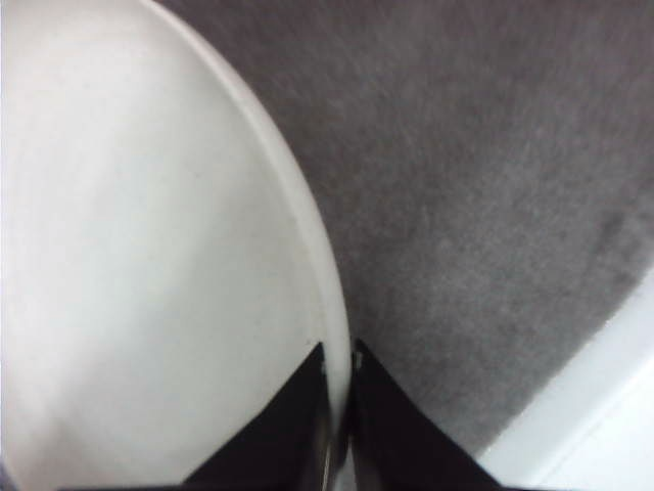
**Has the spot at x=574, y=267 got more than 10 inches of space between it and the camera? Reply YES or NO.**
NO

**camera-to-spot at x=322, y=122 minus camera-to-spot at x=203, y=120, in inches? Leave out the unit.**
0.9

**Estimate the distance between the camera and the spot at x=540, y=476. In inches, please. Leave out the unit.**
6.3

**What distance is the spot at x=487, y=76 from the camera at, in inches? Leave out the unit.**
6.0

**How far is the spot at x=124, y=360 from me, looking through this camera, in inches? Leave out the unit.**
7.0

